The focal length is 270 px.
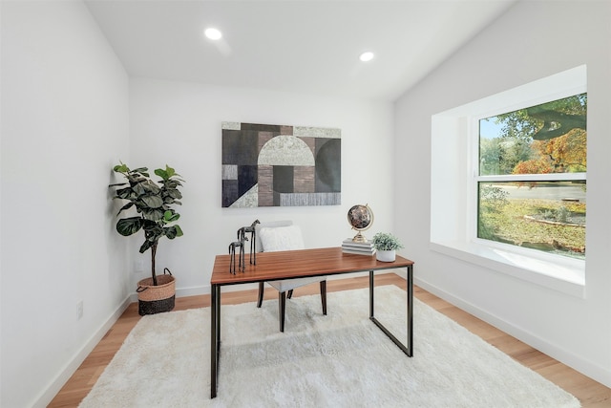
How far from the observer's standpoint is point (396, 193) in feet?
12.3

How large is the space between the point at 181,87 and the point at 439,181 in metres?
3.12

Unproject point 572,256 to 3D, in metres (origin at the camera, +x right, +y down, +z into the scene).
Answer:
(2.20, 0.43, 2.20)

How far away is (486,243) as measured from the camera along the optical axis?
9.77 feet

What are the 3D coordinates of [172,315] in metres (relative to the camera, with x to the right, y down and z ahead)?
(-1.27, 1.07, 2.54)

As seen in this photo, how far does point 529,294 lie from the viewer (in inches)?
82.7

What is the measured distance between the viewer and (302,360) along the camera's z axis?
1865 mm

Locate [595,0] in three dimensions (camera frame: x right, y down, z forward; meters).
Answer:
(1.84, -1.29, 1.69)

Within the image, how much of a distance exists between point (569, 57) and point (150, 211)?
11.2ft

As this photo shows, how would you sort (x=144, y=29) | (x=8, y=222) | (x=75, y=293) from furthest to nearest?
(x=144, y=29) → (x=75, y=293) → (x=8, y=222)

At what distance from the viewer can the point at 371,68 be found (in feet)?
9.45

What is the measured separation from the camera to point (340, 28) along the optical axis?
2.29 metres

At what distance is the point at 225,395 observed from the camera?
1.56 metres

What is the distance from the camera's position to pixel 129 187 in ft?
7.68

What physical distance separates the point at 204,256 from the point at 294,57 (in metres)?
2.35

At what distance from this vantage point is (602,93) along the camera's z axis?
5.42ft

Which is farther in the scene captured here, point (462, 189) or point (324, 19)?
point (462, 189)

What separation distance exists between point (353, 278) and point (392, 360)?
1699 mm

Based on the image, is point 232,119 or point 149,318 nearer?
point 149,318

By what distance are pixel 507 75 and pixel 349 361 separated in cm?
260

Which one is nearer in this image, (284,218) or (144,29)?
(144,29)

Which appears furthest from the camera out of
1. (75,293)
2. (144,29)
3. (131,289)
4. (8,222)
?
(131,289)

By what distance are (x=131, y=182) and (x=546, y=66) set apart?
344cm
